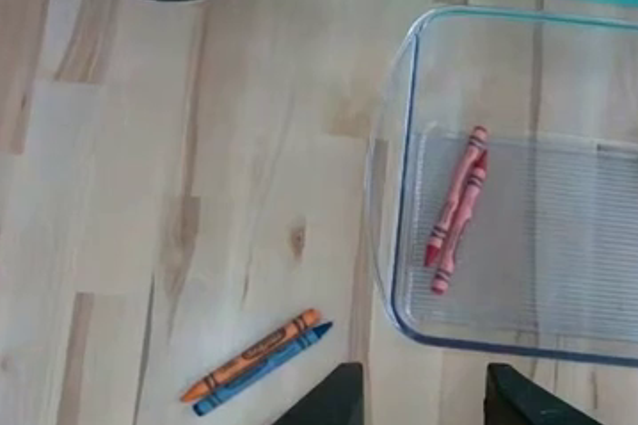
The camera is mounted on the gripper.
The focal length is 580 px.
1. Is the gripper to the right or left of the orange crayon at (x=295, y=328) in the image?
Right.
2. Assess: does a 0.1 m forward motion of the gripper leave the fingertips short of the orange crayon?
Yep.
